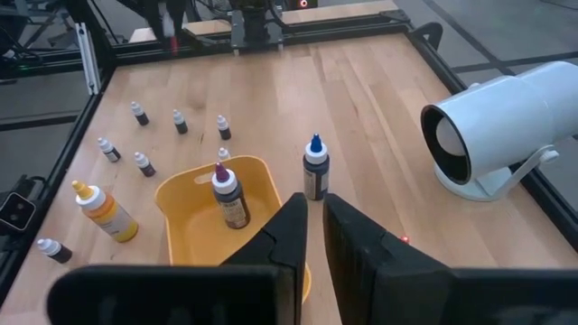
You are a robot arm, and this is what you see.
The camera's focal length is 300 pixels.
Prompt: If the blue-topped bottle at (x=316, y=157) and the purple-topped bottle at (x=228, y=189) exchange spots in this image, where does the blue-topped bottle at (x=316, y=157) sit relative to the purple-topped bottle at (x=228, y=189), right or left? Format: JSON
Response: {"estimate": "left"}

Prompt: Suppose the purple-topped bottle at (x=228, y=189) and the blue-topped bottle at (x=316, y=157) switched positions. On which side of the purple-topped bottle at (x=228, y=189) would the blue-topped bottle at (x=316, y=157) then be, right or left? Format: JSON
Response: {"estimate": "left"}

